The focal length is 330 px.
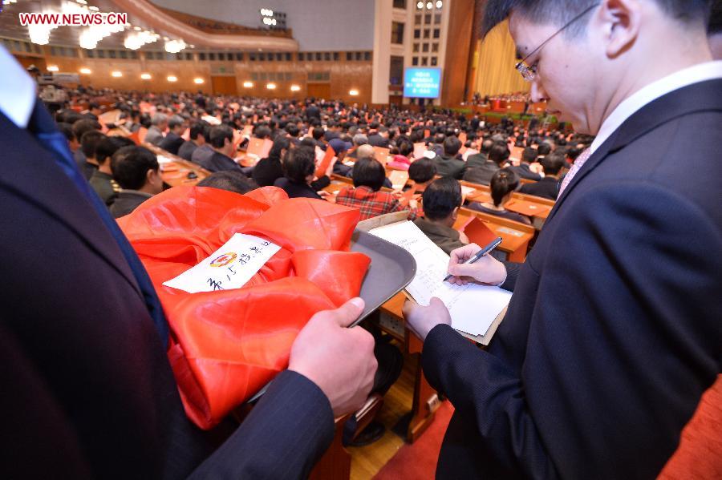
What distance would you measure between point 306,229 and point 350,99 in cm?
2363

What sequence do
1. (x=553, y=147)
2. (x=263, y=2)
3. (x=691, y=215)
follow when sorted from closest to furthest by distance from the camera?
1. (x=691, y=215)
2. (x=553, y=147)
3. (x=263, y=2)

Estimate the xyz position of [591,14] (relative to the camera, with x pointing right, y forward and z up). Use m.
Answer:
(0.41, 0.59, 0.41)

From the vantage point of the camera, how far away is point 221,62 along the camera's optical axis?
78.7 ft

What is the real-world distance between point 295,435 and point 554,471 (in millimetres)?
435

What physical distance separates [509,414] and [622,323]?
259 millimetres

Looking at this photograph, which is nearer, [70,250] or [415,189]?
[70,250]

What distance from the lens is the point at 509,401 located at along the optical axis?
614mm

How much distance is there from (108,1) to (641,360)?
18.6 feet

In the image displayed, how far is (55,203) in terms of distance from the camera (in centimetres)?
30

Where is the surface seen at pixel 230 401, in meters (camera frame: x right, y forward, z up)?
(-0.18, 0.45, -0.22)

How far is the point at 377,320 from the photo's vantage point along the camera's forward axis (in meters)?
1.76

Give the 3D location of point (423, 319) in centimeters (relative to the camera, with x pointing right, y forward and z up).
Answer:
(16, 83, -20)

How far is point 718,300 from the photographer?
18.0 inches

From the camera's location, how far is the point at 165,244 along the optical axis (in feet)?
2.36

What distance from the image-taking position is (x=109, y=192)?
2.82 metres

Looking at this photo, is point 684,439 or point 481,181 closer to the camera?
point 684,439

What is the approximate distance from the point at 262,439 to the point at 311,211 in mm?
448

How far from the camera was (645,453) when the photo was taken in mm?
521

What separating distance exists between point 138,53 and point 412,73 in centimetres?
1966

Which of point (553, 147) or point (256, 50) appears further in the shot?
point (256, 50)

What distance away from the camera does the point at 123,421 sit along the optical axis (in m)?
0.35

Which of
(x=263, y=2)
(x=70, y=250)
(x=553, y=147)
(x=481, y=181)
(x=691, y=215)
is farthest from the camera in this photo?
(x=263, y=2)
